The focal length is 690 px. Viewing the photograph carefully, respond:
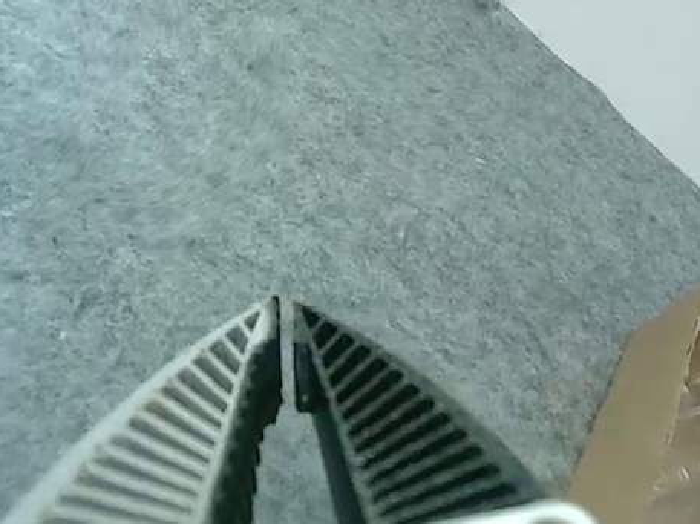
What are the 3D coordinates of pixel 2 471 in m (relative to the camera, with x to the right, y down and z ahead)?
(-0.098, 0.059, 0.199)

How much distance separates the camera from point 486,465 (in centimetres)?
9.2

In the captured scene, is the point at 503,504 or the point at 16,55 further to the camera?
the point at 16,55

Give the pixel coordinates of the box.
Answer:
(660,394)

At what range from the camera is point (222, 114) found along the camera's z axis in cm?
30.9

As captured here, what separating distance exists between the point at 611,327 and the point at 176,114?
24.5cm

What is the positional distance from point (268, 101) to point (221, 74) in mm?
25

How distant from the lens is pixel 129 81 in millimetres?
293

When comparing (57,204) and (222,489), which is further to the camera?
(57,204)

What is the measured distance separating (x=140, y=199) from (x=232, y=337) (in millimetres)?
159

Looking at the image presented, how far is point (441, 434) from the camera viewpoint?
0.10 m

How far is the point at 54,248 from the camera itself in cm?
24.1

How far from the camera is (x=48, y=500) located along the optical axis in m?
0.09

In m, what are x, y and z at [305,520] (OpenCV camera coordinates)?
(-0.014, 0.083, 0.227)

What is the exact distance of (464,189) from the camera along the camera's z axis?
1.198 ft

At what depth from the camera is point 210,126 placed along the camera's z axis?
11.88 inches

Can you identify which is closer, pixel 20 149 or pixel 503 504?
pixel 503 504

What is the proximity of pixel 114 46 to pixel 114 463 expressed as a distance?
248 millimetres
